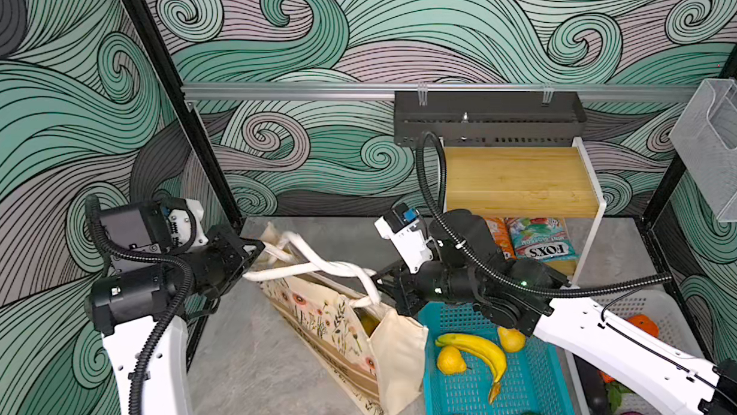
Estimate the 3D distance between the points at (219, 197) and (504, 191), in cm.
79.0
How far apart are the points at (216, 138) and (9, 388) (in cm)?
67.7
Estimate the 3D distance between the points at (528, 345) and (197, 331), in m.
0.787
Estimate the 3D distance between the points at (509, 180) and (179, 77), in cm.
74.9
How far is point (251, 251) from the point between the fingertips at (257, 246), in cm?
3.6
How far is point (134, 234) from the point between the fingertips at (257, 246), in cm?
22.0
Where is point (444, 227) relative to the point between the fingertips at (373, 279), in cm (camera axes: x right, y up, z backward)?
10.3, 7.0, 19.0
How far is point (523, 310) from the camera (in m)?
0.494
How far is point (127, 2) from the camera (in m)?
0.814
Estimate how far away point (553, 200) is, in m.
0.808
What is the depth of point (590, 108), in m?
1.024
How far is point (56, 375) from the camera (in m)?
0.673
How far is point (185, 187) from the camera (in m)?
1.034
